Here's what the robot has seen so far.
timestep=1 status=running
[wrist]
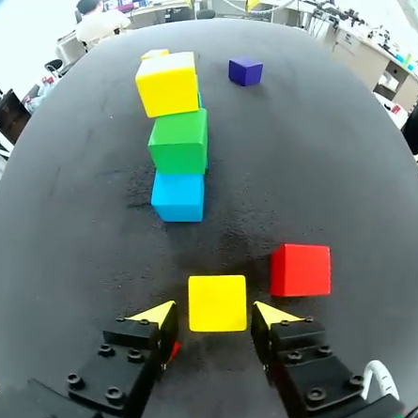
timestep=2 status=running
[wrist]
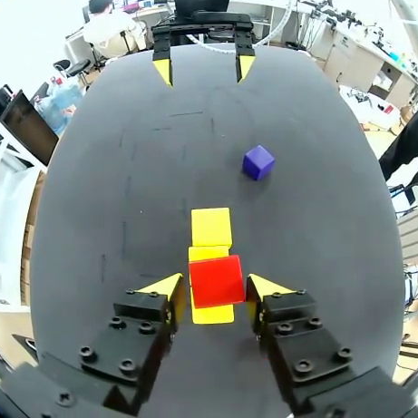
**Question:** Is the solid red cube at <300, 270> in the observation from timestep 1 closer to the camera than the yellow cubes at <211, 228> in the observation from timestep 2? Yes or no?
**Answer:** yes

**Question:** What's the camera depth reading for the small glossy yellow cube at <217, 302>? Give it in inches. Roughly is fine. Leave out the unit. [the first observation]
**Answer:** 4

